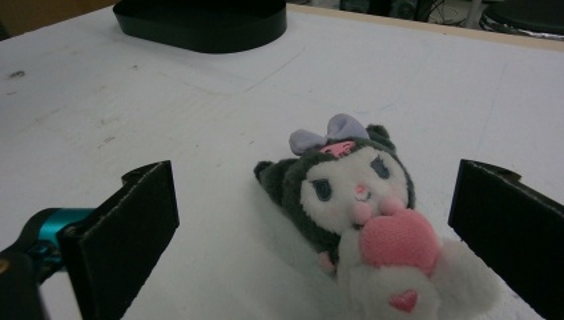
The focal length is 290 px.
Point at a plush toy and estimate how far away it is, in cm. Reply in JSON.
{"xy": [411, 276], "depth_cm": 9.5}
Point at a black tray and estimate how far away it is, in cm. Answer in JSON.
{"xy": [222, 31], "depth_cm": 34.2}
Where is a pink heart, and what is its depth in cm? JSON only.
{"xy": [405, 300], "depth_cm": 9.1}
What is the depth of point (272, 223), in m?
0.176
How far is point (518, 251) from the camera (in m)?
0.069
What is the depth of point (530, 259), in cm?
6.6
